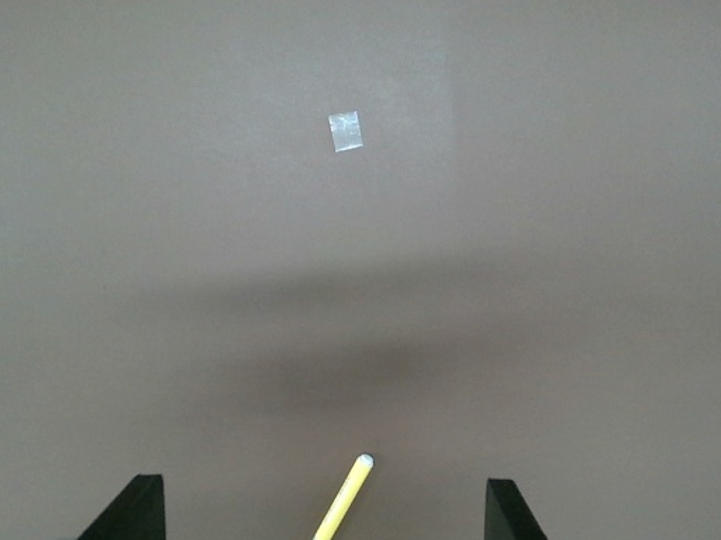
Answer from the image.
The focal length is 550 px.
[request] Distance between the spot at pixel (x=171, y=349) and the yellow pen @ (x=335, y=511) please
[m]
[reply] roughly 0.215 m
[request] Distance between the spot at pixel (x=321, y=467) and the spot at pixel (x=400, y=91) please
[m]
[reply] roughly 0.350 m
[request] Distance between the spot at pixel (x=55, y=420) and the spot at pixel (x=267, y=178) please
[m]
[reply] roughly 0.301 m
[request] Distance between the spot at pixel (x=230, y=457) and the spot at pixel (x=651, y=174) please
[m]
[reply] roughly 0.461 m
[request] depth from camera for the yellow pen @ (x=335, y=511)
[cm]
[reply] roughly 50.6 cm
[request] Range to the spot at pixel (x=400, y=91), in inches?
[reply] roughly 18.0 in
